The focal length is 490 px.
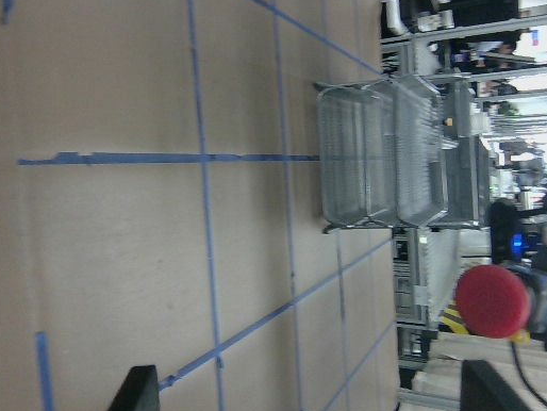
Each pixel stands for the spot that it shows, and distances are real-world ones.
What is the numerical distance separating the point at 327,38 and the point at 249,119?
388 mm

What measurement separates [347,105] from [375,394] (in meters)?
0.763

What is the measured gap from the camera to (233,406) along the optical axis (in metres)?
0.664

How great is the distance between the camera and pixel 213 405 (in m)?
0.621

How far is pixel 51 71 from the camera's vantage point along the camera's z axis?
1.323ft

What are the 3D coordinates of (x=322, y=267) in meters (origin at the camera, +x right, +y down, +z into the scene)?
(0.096, 0.121, 0.963)

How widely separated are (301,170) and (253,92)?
0.206m

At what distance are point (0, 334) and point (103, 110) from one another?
211 mm

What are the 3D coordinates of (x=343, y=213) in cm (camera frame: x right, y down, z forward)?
(13.6, 1.6, 96.6)

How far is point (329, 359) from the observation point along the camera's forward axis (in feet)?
3.240

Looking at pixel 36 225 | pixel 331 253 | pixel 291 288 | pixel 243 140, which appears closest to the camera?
pixel 36 225

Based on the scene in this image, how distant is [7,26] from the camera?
0.368m

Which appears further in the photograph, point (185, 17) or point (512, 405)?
point (185, 17)

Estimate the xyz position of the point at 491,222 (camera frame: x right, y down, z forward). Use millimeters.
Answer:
(213, 16, 487)

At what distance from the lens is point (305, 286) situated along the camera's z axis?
0.886 m

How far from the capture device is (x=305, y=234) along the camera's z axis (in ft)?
2.914

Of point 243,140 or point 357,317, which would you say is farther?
point 357,317

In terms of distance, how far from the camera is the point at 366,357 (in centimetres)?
123.1

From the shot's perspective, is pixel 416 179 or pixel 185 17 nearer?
pixel 185 17

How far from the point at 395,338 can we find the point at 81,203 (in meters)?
1.267

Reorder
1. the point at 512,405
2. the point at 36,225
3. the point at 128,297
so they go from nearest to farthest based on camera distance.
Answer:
the point at 512,405 < the point at 36,225 < the point at 128,297

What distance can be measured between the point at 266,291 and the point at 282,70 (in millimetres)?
356

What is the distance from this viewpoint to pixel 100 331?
17.77 inches
